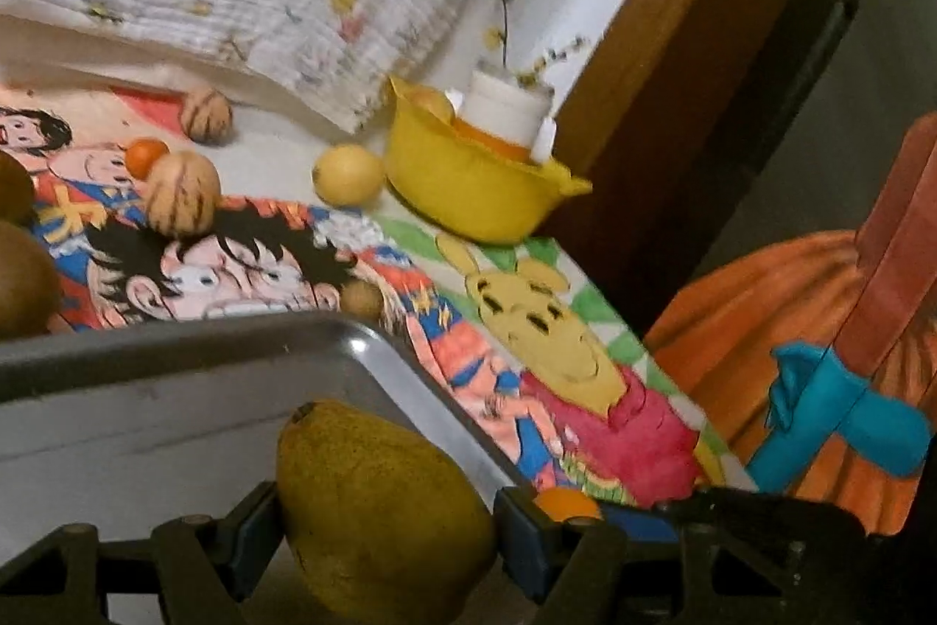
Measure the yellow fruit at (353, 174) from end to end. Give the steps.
Physical span: about 6.1 cm
Edge pixels: (311, 177), (384, 173)
Apparent span = sqrt((384 - 311)^2 + (177 - 173)^2) = 73 px
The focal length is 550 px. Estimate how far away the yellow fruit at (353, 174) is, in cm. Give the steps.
Distance from the camera = focal length * physical span / apparent span = 550 * 6.1 / 73 = 46.0 cm
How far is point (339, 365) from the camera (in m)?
0.287
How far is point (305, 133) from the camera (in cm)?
53.3
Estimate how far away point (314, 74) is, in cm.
45.9
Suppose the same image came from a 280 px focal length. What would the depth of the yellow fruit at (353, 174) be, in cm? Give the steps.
Distance from the camera = focal length * physical span / apparent span = 280 * 6.1 / 73 = 23.4 cm
